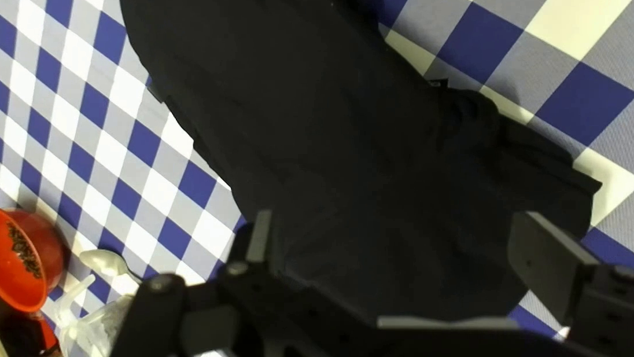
Operator: distance from camera to the spoon located at [106, 262]? I need it in cm. No need to be exact. Format: JSON
Robot: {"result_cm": 58}
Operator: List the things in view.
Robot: A black cloth, a blue and white checkered tablecloth, an orange-red bowl with dark bits in it, a pale spoon, some clear plastic and the dark gripper fingers.
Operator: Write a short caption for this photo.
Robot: Black cloth on a checkered tablecloth
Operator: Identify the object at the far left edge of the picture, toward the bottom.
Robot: It is an orange-red bowl with small dark bits inside.
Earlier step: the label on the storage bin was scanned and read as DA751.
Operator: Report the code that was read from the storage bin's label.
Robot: DA751
